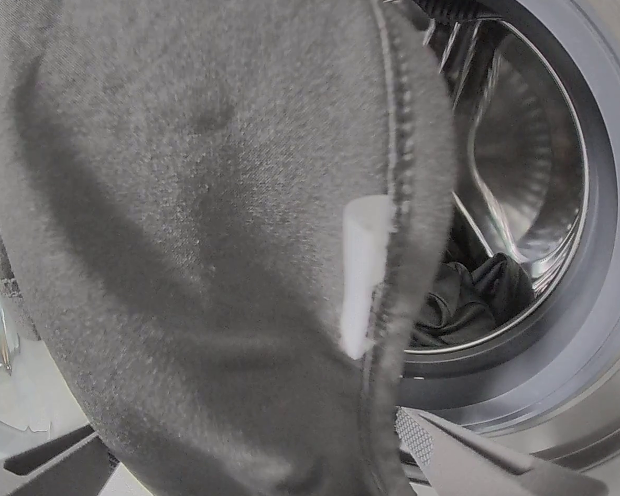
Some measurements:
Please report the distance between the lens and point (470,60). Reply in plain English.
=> The distance from the camera to point (470,60) comes out to 294 mm.
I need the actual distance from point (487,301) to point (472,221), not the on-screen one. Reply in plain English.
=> Point (472,221) lies at a distance from point (487,301) of about 129 mm.
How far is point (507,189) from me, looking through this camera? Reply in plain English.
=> The range from the camera to point (507,189) is 334 mm.
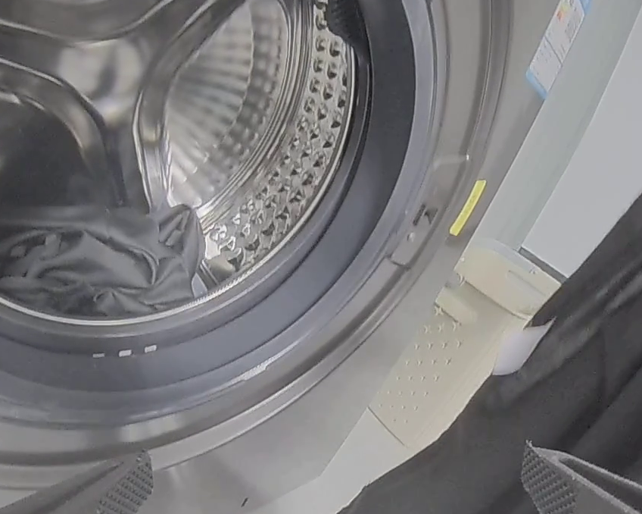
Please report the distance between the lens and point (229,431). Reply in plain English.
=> The distance from the camera to point (229,431) comes out to 312 mm.
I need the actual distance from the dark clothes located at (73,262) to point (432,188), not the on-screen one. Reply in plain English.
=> Point (432,188) lies at a distance from the dark clothes located at (73,262) of about 297 mm.
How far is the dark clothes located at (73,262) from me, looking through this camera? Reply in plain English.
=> The range from the camera to the dark clothes located at (73,262) is 287 mm.
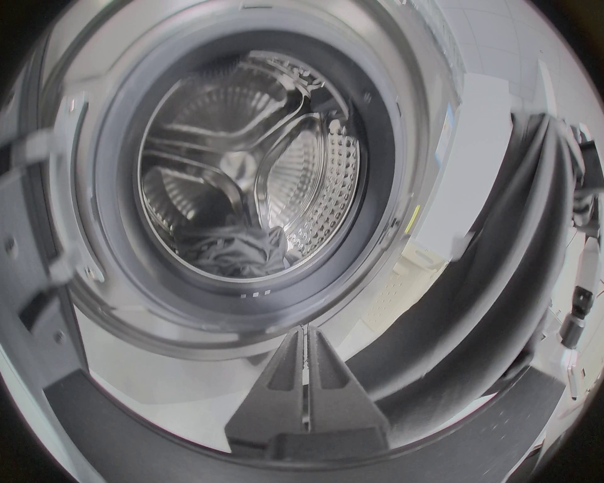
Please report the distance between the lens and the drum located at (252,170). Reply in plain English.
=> The distance from the camera to the drum located at (252,170) comes out to 358 mm.
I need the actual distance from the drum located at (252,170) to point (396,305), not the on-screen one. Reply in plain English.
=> Point (396,305) lies at a distance from the drum located at (252,170) of about 644 mm.
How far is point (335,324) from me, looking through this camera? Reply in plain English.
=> The range from the camera to point (335,324) is 336 mm.
